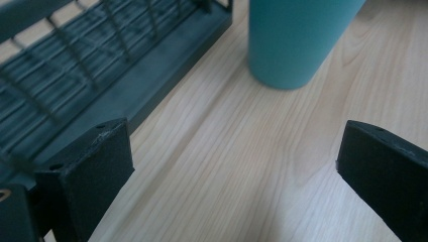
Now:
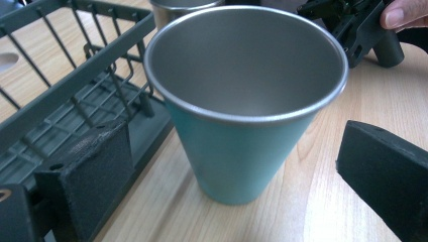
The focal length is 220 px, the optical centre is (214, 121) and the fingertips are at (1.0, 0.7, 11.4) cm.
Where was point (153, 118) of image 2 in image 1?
[211, 16]
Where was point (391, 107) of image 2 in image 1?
out of view
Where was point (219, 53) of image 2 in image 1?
out of view
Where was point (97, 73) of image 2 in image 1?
out of view
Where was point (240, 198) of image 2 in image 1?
[288, 83]
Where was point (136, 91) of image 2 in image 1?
out of view
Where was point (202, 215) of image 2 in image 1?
[252, 95]
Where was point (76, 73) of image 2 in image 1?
out of view
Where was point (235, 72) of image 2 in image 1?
out of view
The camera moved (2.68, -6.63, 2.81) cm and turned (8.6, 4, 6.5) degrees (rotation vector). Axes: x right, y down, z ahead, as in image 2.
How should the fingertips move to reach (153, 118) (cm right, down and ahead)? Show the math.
Match in image 1: (211, 16)
Lens distortion: small
With the camera's turn undone = (211, 16) rotated by (-8.6, -4, -6.5) degrees = (187, 55)
Shift in y = 55 - 118 = -63 px
Pixels from centre = 55 - 121 = -66 px
Depth = (focal length × move down - pixels from centre × move ahead) / shift = (220 × (-6.63) - (-66) × 2.81) / (-63) = (-1458.6 - (-185.46)) / (-63) = -1273.14 / (-63) = 20.2 cm
Right of the camera = (x - centre x) × depth / focal length = (153 - 214) × 20.2 / 220 = -5.6 cm
Down from the camera = (y - centre y) × depth / focal length = (118 - 121) × 20.2 / 220 = -0.3 cm
From the fingertips = (right, down, depth) - fingertips = (-5.6, -0.3, 20.2) - (1.0, 0.7, 11.4) = (-6.6, -1.0, 8.8) cm
Is that point where the fingertips would close? no
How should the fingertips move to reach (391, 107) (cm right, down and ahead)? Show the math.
Match in image 1: out of view, so can't triangulate
Estimated depth ≈ 22.4 cm
Right of the camera ≈ 18.3 cm
Down from the camera ≈ -1.4 cm
From the fingertips = (right, down, depth) - fingertips = (18.3, -1.4, 22.4) - (1.0, 0.7, 11.4) = (17.3, -2.1, 11.0) cm
Is that point where the fingertips would close? no
